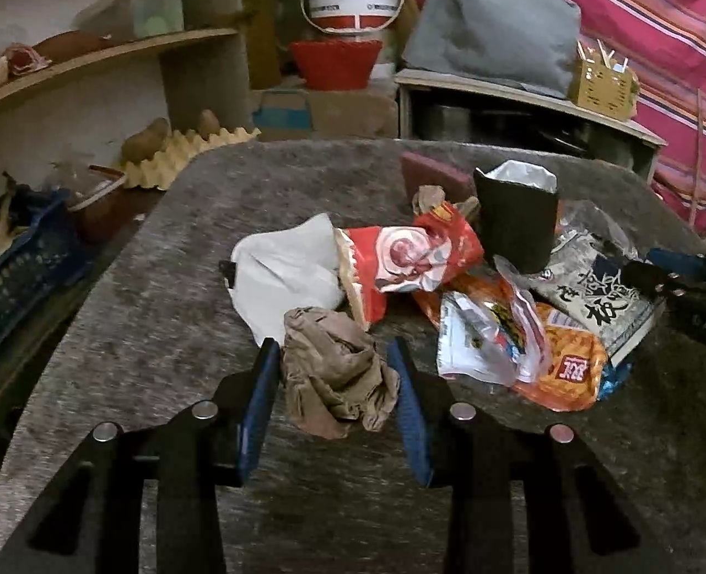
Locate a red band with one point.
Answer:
(336,22)

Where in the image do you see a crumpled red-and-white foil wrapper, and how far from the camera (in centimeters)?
[403, 259], 19.9 centimeters

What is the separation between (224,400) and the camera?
0.082 meters

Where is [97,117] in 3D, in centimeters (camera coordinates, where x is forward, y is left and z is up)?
(52.8, 56.5, 36.9)

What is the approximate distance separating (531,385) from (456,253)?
0.090 meters

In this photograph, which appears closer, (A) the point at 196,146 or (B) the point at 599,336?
(B) the point at 599,336

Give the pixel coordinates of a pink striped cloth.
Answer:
(651, 5)

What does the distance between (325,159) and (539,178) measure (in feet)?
0.852

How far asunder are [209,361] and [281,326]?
0.051 meters

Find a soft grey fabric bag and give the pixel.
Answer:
(491, 23)

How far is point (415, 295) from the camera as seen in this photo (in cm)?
22.0

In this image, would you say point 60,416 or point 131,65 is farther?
point 131,65

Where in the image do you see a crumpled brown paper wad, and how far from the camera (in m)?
(338, 375), 0.104 m

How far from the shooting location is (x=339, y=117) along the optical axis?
690mm

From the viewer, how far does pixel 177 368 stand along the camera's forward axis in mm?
184

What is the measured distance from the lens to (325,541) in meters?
0.120

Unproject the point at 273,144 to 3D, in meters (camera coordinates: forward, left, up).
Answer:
(0.435, 0.110, 0.198)

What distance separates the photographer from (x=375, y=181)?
362 mm

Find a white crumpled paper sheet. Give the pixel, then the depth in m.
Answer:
(283, 271), 0.218 m

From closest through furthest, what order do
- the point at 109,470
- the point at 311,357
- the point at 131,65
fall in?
the point at 109,470, the point at 311,357, the point at 131,65

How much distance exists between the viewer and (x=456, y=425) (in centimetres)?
7.4

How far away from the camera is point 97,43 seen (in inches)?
12.02

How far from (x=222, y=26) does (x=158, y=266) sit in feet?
2.130
